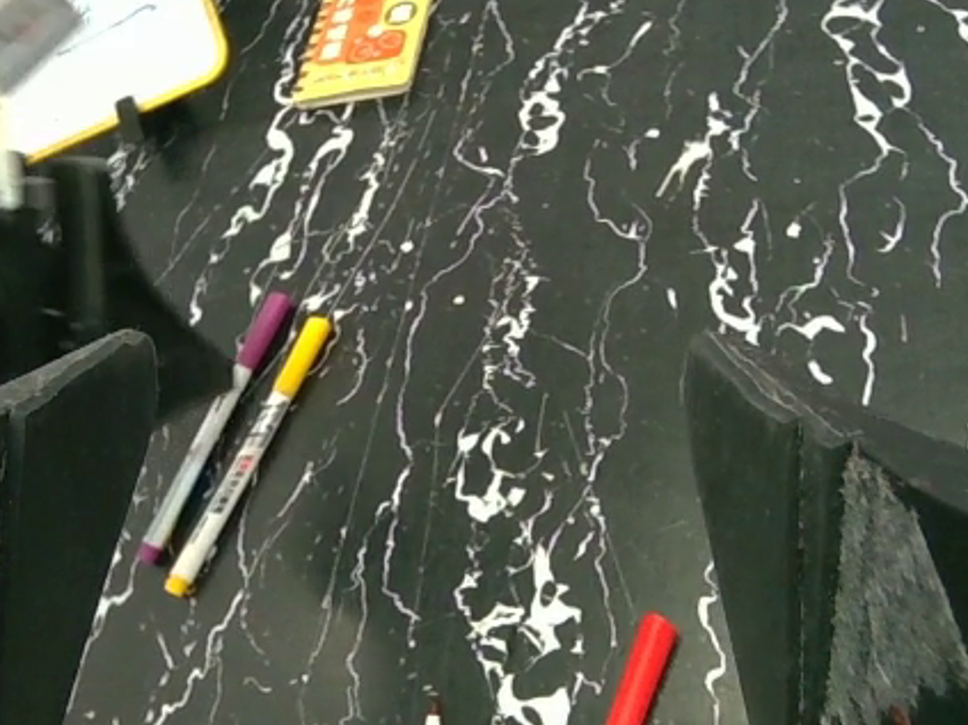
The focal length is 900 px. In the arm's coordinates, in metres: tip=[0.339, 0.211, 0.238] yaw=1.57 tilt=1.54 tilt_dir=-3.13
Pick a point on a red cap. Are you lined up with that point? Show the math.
Red cap: pixel (655, 630)
Going straight down, the gripper lands at: (691, 651)
Error right in the image ≈ -0.008 m
Error up in the image ≈ 0.005 m
Image right, in the arm's axes = (cos(yaw), sin(yaw)) = (cos(1.57), sin(1.57)) = (0.001, 1.000)
Image up, in the arm's axes = (-sin(yaw), cos(yaw)) = (-1.000, 0.001)
Move = error right * image right + error up * image up = -0.008 * (0.001, 1.000) + 0.005 * (-1.000, 0.001) = (-0.005, -0.008) m
Target = tip + move = (0.339, 0.211) + (-0.005, -0.008) = (0.334, 0.203) m
Length of the move = sqrt((-0.005)^2 + (-0.008)^2) = 0.009 m
Lined up (within 0.02 m)? 0.009 < 0.02, so yes
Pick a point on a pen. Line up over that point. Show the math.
Pen: pixel (314, 332)
Going straight down, the gripper lands at: (691, 651)
Error right in the image ≈ -0.153 m
Error up in the image ≈ 0.161 m
Image right, in the arm's axes = (cos(yaw), sin(yaw)) = (cos(1.57), sin(1.57)) = (0.001, 1.000)
Image up, in the arm's axes = (-sin(yaw), cos(yaw)) = (-1.000, 0.001)
Move = error right * image right + error up * image up = -0.153 * (0.001, 1.000) + 0.161 * (-1.000, 0.001) = (-0.161, -0.153) m
Target = tip + move = (0.339, 0.211) + (-0.161, -0.153) = (0.178, 0.058) m
Length of the move = sqrt((-0.161)^2 + (-0.153)^2) = 0.222 m
Lined up already (within 0.02 m)? 0.222 >= 0.02, so no
